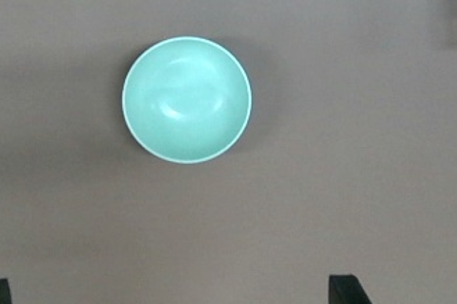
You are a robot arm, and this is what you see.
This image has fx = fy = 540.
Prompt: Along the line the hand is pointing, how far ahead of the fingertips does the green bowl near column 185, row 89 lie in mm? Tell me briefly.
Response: 434 millimeters from the fingertips.

